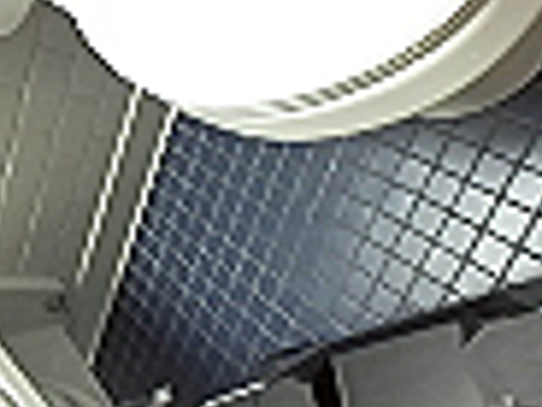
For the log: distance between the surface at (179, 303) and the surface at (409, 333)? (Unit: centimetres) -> 66.5 cm
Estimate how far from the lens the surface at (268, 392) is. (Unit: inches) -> 26.1 in
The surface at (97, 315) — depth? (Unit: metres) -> 1.314 m
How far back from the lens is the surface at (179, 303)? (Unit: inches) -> 45.4 in
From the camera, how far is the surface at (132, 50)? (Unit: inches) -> 20.9 in
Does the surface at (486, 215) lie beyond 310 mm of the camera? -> yes
